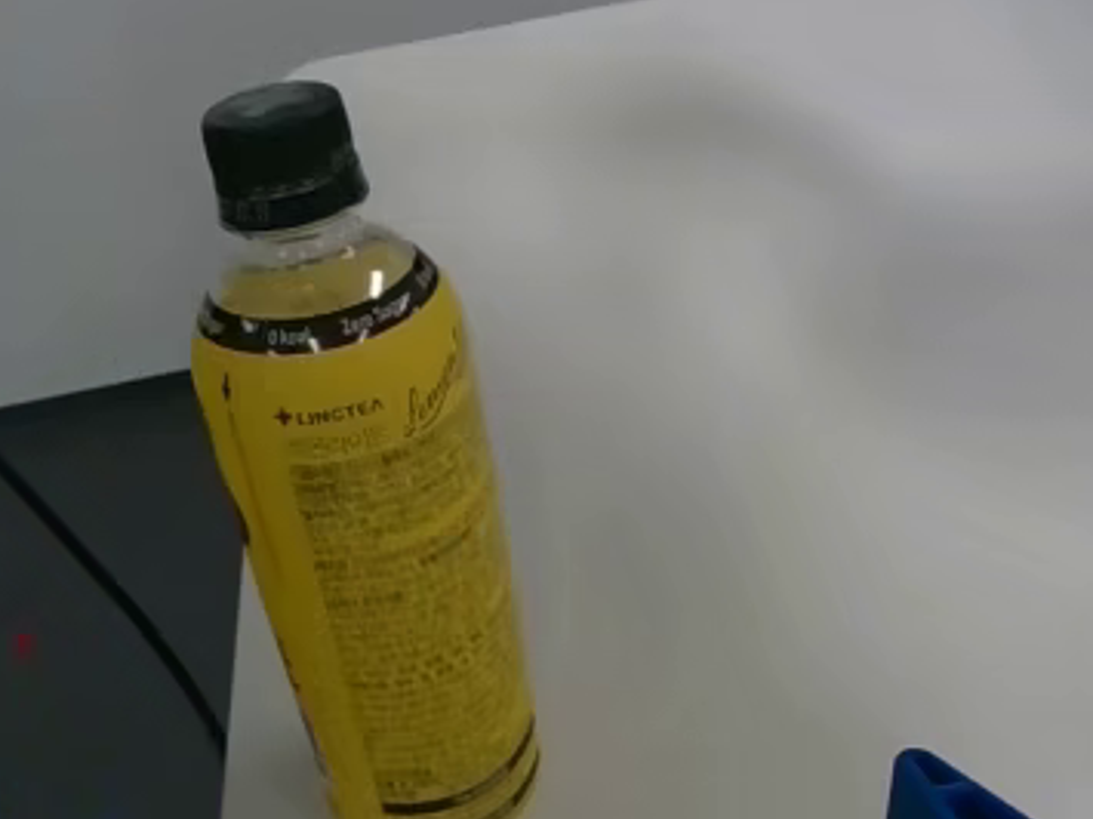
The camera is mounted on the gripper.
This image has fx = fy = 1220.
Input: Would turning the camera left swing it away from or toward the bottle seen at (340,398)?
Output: toward
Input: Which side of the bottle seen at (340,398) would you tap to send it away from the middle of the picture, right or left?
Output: right
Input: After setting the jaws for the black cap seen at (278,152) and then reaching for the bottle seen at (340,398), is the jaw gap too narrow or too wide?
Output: too narrow
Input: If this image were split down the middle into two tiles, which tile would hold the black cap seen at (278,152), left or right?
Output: left
